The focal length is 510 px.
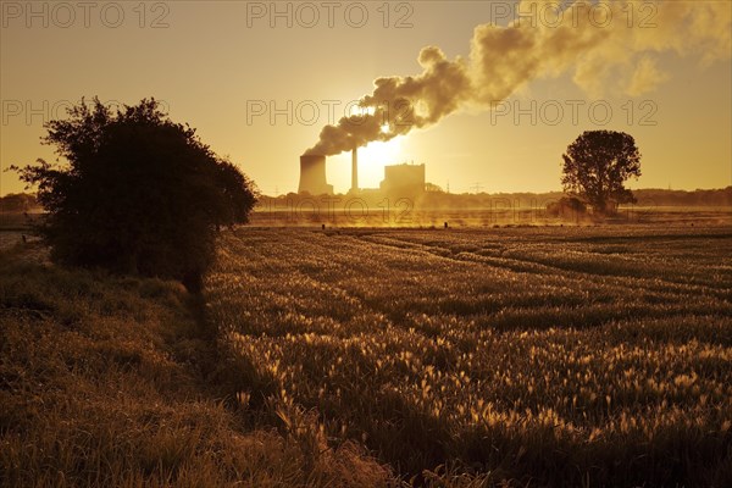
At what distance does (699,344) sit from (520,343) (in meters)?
3.35

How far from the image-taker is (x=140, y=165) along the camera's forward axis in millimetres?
22438

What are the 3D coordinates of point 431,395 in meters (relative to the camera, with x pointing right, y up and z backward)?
(0.82, -1.91, -6.46)

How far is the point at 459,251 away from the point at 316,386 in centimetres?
3279

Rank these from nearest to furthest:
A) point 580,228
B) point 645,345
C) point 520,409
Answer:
point 520,409 < point 645,345 < point 580,228

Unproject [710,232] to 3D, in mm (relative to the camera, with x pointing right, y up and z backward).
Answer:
(37704, 1268, -56188)

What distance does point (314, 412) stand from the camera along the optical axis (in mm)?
6453

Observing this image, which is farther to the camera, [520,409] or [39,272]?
[39,272]

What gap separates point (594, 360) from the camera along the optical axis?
8.38 m

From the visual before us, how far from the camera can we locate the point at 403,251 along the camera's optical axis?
3822 cm

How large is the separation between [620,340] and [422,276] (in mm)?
12253

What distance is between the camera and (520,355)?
9062mm

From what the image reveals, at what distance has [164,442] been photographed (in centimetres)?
461

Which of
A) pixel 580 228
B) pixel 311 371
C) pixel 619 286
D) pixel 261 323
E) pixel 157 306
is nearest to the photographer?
pixel 311 371

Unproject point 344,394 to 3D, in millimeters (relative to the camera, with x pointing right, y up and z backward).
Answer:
(-294, -2075, -7074)

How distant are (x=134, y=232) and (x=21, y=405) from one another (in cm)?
1707

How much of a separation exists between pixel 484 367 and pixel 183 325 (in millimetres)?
9164

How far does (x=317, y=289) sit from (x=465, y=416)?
1303cm

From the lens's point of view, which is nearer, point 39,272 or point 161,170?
point 39,272

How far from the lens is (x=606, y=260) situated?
28.9 m

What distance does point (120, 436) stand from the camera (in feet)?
15.3

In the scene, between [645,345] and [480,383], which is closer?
[480,383]

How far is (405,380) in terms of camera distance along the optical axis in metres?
7.37
